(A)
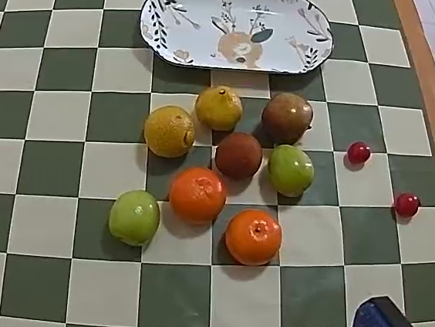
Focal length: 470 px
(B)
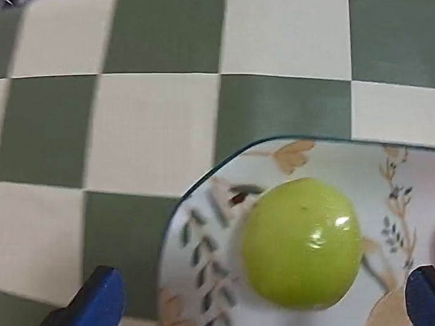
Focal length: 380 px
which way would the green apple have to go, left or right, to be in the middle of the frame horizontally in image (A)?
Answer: Right.
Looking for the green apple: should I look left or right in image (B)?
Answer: Right.
